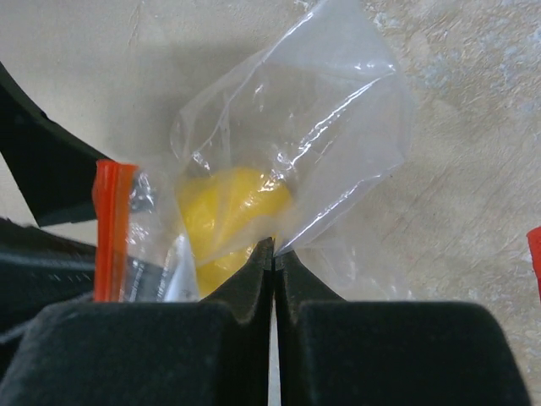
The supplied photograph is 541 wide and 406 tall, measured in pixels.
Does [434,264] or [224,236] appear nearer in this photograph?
[224,236]

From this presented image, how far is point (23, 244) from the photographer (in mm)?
111

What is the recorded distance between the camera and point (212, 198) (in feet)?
0.560

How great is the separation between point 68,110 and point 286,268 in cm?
25.6

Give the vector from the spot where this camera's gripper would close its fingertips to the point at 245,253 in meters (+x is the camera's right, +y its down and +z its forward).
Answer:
(-0.013, 0.005, 0.005)

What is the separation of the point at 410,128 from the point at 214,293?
132mm

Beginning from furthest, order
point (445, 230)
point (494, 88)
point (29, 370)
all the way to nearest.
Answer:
point (445, 230) → point (494, 88) → point (29, 370)

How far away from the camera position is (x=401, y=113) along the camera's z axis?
16.6cm

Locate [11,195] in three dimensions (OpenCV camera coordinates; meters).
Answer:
(-0.281, -0.012, 0.348)

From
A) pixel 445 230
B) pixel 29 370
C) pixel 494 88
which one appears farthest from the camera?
pixel 445 230

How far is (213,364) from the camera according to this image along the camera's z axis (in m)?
0.032

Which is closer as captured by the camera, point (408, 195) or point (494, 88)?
point (494, 88)

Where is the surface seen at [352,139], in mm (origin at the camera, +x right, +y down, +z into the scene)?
(41, -36, 177)

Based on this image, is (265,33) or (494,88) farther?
(265,33)

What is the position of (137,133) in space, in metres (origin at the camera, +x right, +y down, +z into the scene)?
(-0.102, -0.055, 0.244)

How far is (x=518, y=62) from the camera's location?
5.52 inches

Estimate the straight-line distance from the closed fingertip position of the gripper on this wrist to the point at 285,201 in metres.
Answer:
0.034

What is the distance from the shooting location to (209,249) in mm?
157

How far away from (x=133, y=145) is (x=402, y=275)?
0.687ft

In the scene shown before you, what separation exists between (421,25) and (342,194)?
8.9cm

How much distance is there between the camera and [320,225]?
19.4 cm

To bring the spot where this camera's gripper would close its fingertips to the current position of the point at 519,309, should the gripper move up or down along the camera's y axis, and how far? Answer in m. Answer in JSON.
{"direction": "down", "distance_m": 0.038}

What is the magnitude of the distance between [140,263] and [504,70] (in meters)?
0.177

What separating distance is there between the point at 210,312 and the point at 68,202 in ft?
0.654

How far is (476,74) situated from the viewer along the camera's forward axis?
0.484ft

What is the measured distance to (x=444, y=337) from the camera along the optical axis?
3.2 cm

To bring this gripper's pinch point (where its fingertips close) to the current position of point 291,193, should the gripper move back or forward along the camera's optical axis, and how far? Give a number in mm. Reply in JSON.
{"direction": "forward", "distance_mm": 35}
